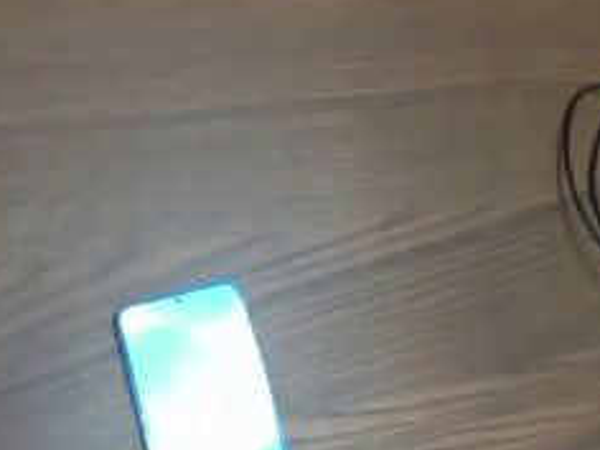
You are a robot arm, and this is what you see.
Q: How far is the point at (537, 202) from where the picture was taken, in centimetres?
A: Approx. 61.4 cm.
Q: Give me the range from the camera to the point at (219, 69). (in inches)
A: Approx. 22.8 in.
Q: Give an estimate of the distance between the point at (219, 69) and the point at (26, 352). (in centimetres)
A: Approx. 22.3 cm.
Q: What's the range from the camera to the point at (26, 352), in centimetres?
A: Approx. 49.1 cm.
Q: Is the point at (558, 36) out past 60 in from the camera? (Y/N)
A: N.
